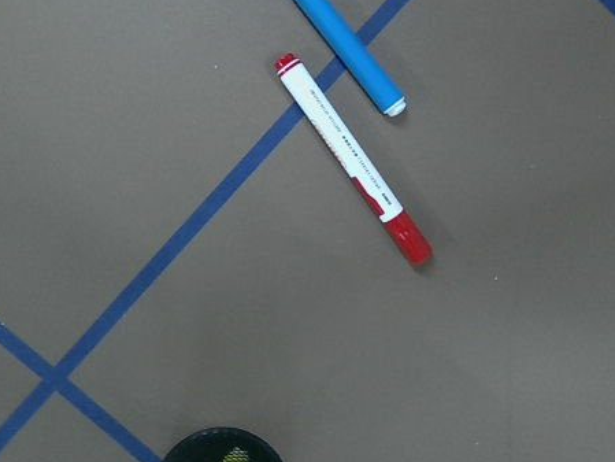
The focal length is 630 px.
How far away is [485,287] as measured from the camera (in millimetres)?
386

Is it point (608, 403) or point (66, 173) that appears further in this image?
point (608, 403)

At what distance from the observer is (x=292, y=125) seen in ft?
1.220

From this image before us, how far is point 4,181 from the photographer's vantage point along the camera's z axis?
1.219ft

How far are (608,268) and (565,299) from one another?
1.30 inches

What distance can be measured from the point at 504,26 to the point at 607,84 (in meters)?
0.071

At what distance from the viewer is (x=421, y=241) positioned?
371mm

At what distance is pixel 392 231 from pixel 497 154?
0.080 m

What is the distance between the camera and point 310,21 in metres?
0.364

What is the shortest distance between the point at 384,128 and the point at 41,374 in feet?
0.828

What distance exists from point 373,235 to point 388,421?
11.5 centimetres

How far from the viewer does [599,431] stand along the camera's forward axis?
0.399m

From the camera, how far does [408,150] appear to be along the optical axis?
0.375 metres

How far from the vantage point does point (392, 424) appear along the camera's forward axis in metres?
0.395

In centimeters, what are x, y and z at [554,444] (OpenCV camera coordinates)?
(15.3, 13.2, 39.9)

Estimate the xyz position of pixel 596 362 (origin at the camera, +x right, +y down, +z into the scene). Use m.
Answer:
(0.178, 0.081, 0.394)

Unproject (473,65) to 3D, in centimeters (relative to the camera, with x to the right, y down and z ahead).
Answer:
(9.9, -9.9, 37.0)

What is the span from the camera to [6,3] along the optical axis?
35.9cm

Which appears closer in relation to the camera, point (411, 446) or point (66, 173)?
point (66, 173)

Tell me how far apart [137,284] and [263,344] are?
8.4 centimetres
